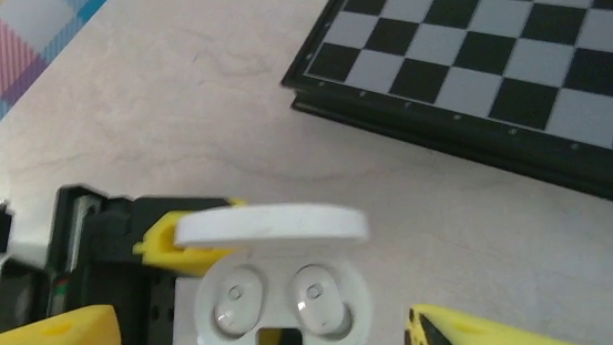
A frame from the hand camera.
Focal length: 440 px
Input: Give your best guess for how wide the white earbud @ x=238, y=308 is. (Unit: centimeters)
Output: Probably around 1.5 centimeters.
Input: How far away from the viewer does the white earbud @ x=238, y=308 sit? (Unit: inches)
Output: About 5.7 inches.
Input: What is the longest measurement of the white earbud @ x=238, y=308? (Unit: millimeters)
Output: 23 millimeters.
